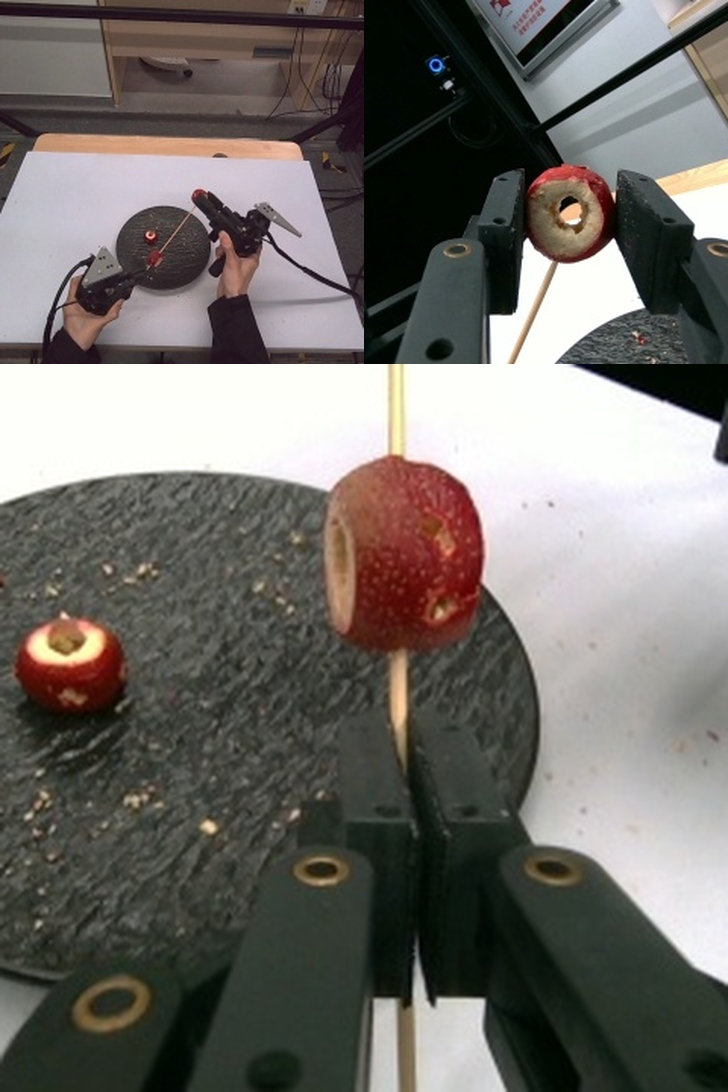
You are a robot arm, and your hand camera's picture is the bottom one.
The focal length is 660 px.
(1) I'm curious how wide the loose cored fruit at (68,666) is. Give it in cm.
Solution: That'd be about 2.9 cm.
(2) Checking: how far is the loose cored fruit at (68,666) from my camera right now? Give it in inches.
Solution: It's about 7.2 in away.
